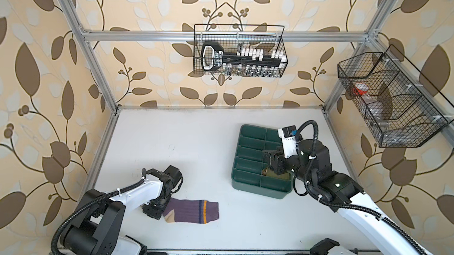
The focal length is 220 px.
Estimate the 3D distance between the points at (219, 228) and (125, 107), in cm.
83.3
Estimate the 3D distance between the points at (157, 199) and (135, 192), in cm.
17.7
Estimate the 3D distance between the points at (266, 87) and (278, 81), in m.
0.067
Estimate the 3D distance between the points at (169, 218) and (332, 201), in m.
0.569
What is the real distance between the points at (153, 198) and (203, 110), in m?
0.690
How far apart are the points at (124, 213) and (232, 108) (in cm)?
89.5
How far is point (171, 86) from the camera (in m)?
1.154
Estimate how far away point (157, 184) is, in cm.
62.3
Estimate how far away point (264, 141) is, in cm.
100.2
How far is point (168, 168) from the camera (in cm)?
75.9
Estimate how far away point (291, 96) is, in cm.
119.5
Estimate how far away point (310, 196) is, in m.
0.547
